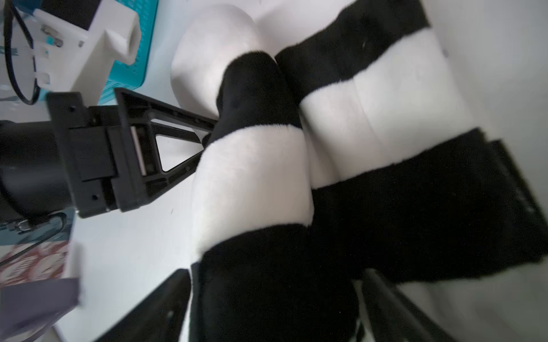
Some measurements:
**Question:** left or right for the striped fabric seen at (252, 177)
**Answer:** Left, as far as I can tell.

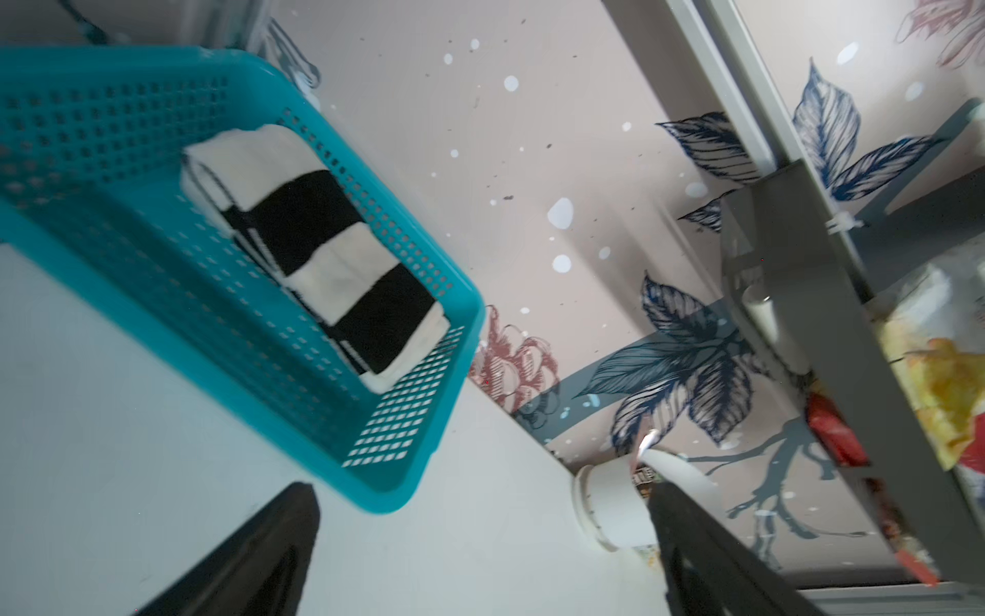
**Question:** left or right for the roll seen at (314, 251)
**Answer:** Left, as far as I can tell.

